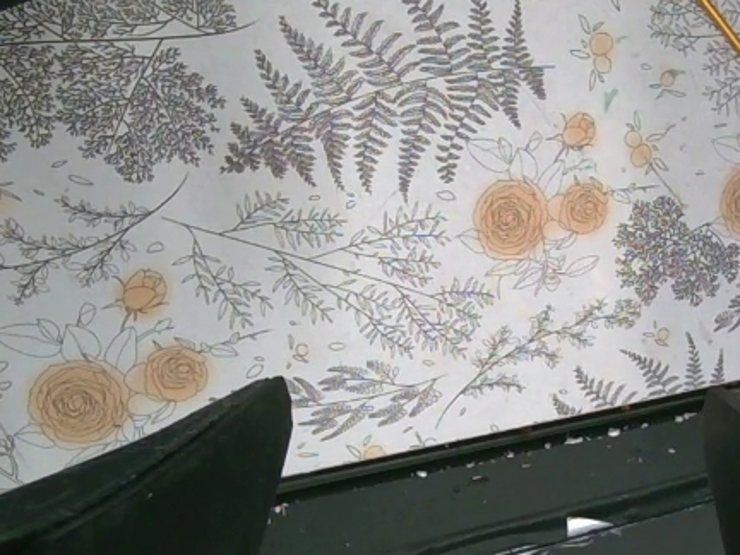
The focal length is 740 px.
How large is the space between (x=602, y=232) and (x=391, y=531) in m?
0.193

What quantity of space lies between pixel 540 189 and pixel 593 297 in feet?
0.219

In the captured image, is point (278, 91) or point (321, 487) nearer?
point (278, 91)

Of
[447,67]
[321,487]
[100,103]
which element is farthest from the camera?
[321,487]

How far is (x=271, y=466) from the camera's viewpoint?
0.145 m

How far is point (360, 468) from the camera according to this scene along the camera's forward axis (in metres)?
0.379

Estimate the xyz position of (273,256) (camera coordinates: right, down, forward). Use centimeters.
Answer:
(-4.2, -0.9, 35.1)

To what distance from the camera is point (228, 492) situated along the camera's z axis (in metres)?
0.124

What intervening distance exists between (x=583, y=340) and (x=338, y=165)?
15.9 cm

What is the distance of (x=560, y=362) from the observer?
0.388m

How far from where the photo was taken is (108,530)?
8.9cm

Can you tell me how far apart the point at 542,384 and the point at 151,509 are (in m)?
0.315

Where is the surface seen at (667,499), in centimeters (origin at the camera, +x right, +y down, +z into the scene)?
(17.9, 13.4, 41.6)

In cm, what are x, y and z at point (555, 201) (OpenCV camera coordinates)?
(9.6, -3.9, 37.1)

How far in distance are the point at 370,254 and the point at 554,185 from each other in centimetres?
10.0

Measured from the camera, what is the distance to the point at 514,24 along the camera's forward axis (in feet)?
1.153

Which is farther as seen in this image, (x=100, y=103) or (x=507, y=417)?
(x=507, y=417)

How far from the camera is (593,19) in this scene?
0.358m

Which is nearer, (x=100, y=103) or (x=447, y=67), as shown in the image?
(x=100, y=103)

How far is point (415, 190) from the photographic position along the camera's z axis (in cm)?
35.7

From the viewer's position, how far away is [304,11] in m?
0.335

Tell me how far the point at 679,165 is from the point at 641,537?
22.0cm

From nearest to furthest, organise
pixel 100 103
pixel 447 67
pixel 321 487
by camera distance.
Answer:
pixel 100 103 → pixel 447 67 → pixel 321 487
